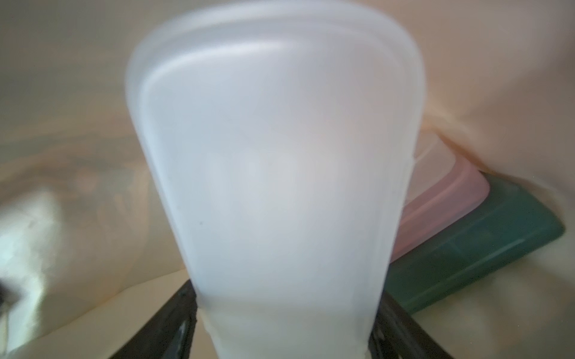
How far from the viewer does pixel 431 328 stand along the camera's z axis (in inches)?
6.32

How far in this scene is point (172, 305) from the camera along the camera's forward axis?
0.255 feet

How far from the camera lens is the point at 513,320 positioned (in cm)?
13.8

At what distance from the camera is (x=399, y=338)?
7.0 cm

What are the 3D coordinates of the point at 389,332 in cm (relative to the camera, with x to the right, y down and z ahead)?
(4.1, 5.6, 7.7)

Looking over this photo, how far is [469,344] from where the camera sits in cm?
14.5

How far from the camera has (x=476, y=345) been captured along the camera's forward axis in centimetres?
14.2

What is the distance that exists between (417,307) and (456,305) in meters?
0.027

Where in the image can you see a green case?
(482, 249)

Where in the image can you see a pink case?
(436, 199)

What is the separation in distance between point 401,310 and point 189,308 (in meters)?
0.085

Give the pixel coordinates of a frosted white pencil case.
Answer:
(273, 171)

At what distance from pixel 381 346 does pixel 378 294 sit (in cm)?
1.9

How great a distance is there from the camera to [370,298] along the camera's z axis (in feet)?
0.266

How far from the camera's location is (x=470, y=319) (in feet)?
0.492

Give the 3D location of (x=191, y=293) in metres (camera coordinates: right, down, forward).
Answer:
(-0.039, 0.049, 0.088)
